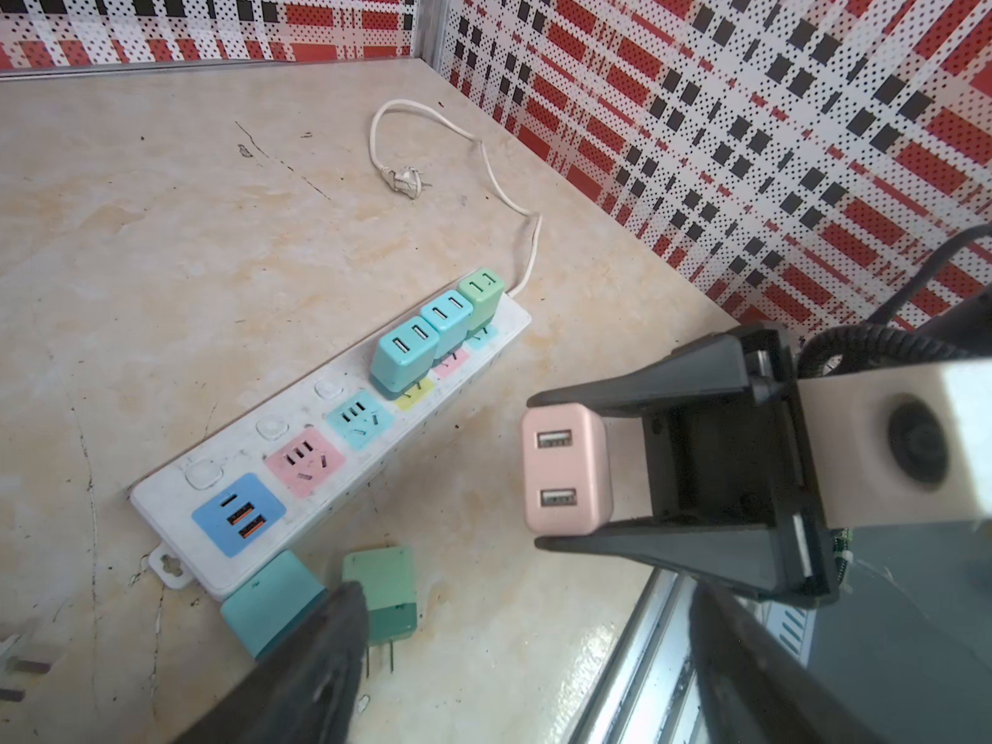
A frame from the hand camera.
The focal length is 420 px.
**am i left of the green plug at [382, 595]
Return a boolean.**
False

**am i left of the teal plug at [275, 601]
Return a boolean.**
False

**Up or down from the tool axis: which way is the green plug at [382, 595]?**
Down.

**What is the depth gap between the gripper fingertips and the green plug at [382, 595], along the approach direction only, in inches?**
3.8 in.

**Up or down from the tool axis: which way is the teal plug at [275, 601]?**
Down.

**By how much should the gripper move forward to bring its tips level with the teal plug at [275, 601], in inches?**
3.3 in.

